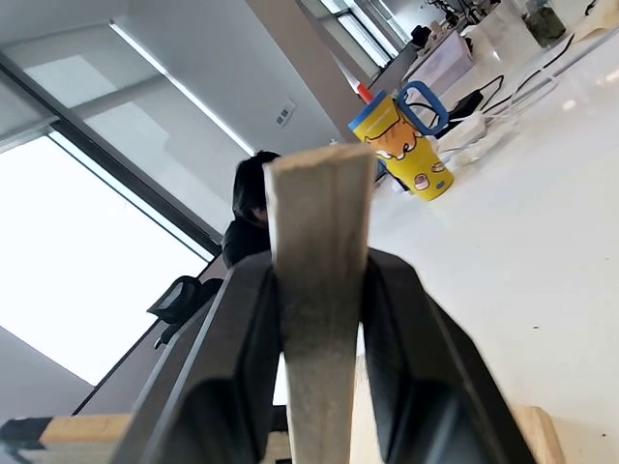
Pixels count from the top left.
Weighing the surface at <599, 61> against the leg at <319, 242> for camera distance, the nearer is the leg at <319, 242>.
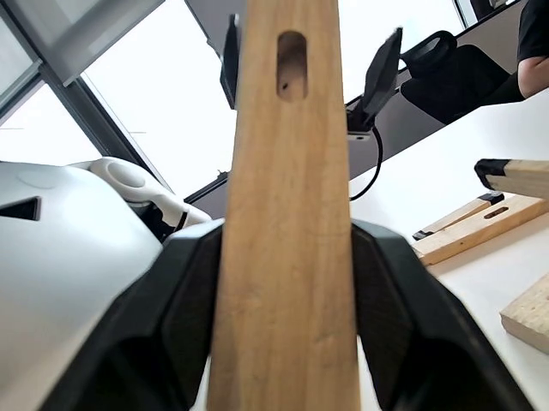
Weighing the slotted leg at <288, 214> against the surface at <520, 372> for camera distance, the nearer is the slotted leg at <288, 214>.
